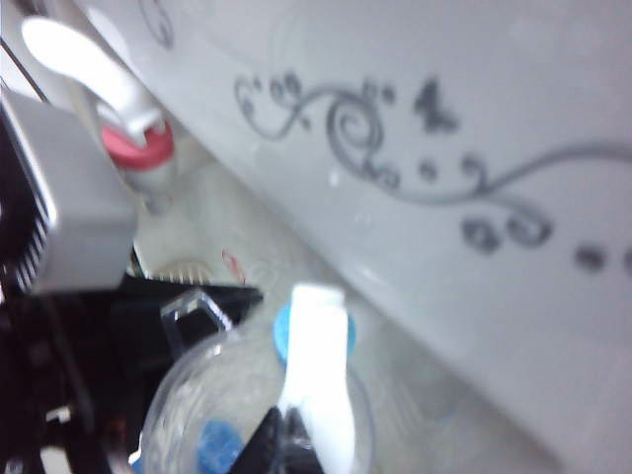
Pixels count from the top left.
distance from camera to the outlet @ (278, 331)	12.8 centimetres
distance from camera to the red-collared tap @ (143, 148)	16.8 centimetres
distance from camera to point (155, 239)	34.8 centimetres
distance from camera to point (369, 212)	8.3 centimetres
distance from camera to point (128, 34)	12.5 centimetres
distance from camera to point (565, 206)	5.5 centimetres
